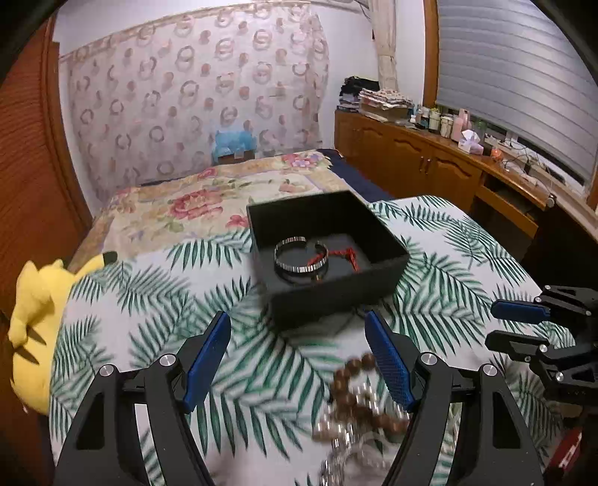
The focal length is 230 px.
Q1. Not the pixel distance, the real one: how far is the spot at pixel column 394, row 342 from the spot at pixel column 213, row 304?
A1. Somewhere around 18.5 cm.

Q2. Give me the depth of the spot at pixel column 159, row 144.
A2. Close to 150.3 cm.

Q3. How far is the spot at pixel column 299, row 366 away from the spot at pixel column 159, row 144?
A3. 203.7 cm

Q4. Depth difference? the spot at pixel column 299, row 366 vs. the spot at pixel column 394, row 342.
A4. Approximately 8.9 cm.

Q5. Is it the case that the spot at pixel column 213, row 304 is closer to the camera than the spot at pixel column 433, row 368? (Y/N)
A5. N

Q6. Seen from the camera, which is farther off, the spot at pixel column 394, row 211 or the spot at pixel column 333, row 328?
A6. Probably the spot at pixel column 394, row 211.

